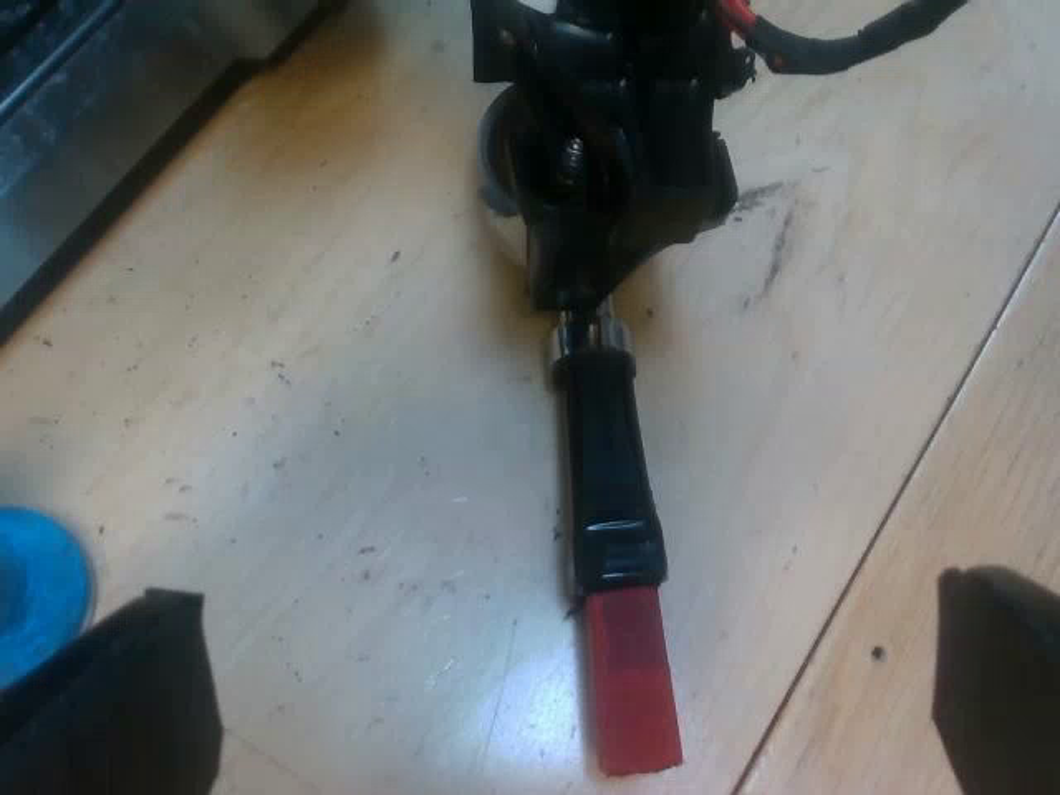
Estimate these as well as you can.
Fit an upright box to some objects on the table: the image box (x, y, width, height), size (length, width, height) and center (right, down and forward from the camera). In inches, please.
1. black red handled tool: [553, 300, 129, 475], [5.1, 0.9, 1.2], [0.9, 1.5, 11.3] in

